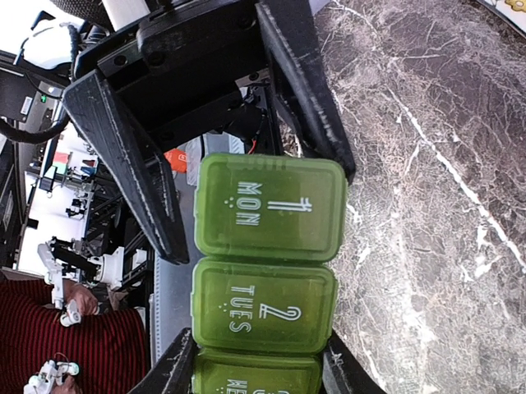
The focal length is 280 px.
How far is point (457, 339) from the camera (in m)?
0.18
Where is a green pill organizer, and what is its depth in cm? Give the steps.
Pixel: (265, 207)
Edge pixels: (196, 205), (343, 213)
Apparent size = √((343 − 196)² + (213 − 205)²) = 147 px
Real size ≈ 4.0 cm
Distance = focal length × real size / apparent size = 280 × 4.0 / 147 = 7.6 cm
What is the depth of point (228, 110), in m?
0.14
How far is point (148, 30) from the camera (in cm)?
9.4
